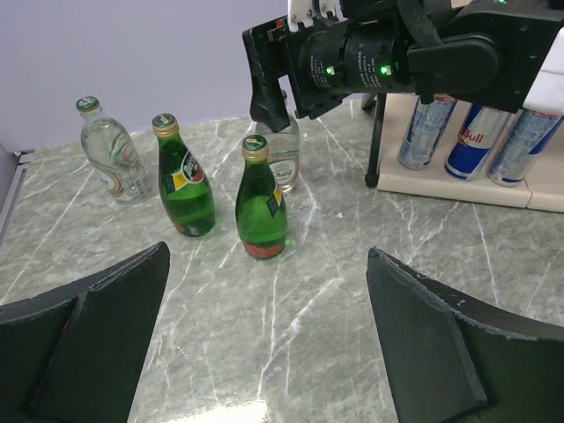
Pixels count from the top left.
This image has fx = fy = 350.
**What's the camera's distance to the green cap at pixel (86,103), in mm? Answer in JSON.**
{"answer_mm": 435}

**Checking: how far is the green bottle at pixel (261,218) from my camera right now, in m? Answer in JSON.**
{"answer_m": 0.412}

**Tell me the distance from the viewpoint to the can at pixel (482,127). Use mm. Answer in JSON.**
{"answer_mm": 469}

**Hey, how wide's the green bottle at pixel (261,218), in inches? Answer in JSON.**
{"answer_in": 2.1}

